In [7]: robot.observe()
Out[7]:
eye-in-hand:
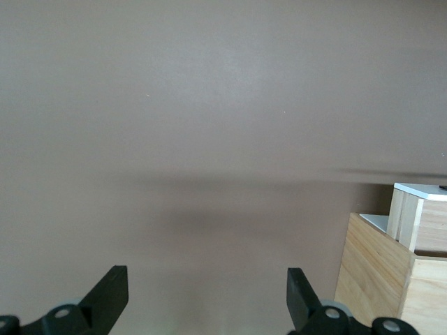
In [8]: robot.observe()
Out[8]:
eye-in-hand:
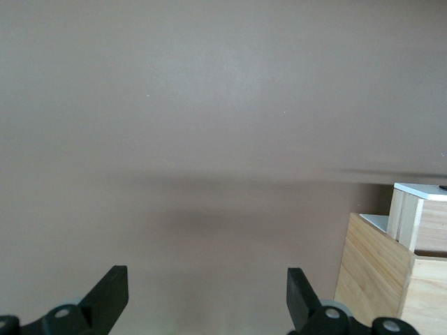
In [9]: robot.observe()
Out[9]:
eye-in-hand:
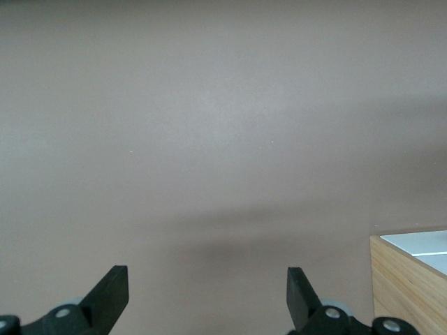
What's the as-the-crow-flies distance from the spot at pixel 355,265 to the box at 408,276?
The distance is about 124 millimeters.
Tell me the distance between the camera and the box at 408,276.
About 416 millimeters.
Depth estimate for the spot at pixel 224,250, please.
That's 538 millimeters.
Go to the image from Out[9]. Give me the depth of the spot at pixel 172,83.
Looks like 513 millimeters.
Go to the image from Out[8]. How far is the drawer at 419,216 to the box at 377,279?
Around 142 millimeters.
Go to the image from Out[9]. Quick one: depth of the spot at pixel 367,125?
About 512 millimeters from the camera.
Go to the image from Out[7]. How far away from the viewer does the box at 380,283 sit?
The depth is 470 millimeters.
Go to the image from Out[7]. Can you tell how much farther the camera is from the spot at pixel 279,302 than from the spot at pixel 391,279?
Around 198 millimeters, I think.
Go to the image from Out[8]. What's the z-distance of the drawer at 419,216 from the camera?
421 millimeters or so.
